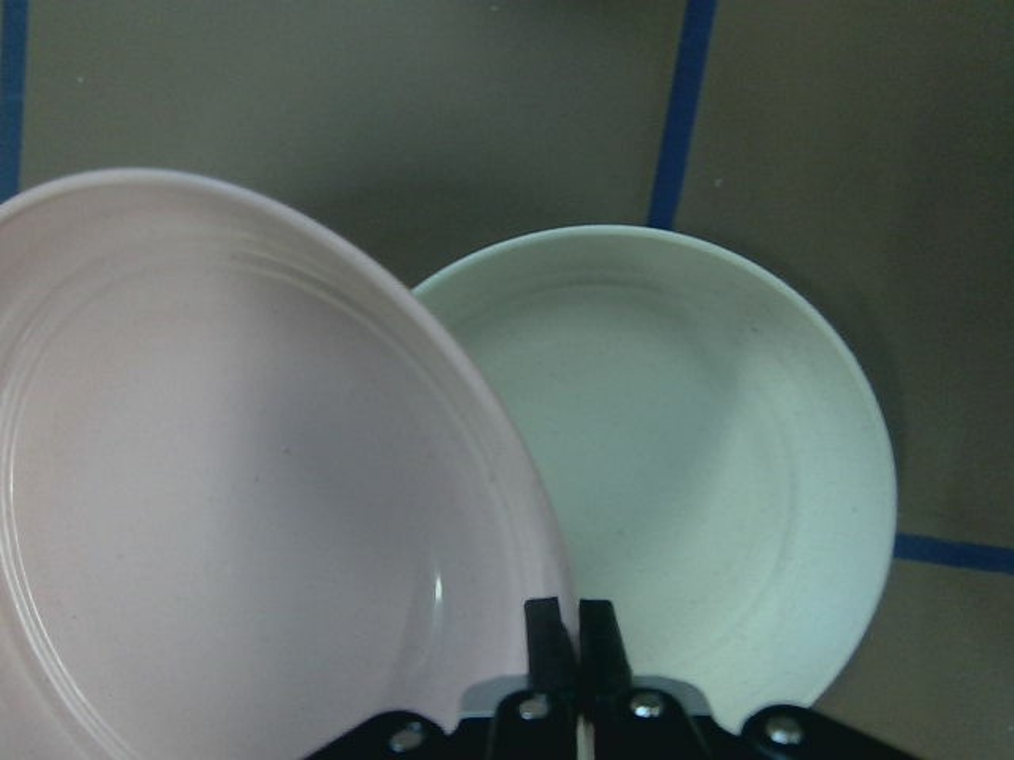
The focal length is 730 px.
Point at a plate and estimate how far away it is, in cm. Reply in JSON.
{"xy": [699, 418], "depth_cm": 26.2}
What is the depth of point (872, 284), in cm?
25.8
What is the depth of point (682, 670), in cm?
27.4
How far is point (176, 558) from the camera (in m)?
0.186
